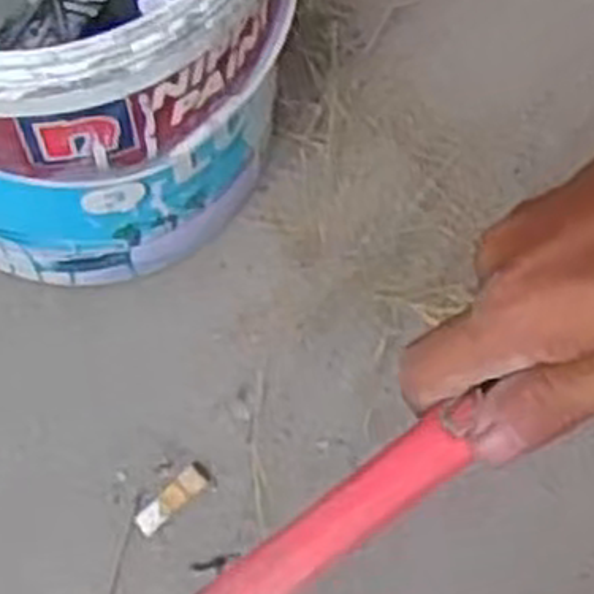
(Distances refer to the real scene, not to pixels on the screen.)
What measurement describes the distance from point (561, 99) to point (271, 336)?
0.576 feet

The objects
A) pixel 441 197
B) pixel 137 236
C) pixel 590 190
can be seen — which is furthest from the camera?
pixel 441 197

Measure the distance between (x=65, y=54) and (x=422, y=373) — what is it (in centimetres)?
14.6

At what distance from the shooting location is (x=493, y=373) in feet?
1.217

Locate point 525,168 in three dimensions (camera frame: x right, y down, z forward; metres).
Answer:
(0.103, -0.058, 0.553)

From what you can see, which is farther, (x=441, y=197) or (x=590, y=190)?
(x=441, y=197)

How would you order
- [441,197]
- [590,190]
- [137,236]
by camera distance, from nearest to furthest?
[590,190]
[137,236]
[441,197]

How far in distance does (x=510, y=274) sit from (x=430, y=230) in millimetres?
186

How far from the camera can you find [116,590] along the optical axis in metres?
0.504

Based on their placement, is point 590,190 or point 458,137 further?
point 458,137

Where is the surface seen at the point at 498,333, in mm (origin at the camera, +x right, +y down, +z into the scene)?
(59, 10, 361)

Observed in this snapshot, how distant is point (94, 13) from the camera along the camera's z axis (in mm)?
560

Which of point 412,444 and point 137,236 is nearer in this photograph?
point 412,444

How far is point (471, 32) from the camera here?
57.2cm

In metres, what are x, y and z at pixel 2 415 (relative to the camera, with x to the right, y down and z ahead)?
(-0.124, 0.049, 0.521)

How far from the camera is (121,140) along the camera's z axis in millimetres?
419

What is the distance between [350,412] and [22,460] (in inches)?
5.44

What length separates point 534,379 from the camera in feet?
1.196

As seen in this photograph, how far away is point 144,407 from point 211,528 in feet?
0.189

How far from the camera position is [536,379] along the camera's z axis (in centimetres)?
36.4

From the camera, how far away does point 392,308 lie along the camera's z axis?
53.4cm

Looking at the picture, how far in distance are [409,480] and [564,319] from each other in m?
0.069

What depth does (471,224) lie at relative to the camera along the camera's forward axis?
0.544 meters
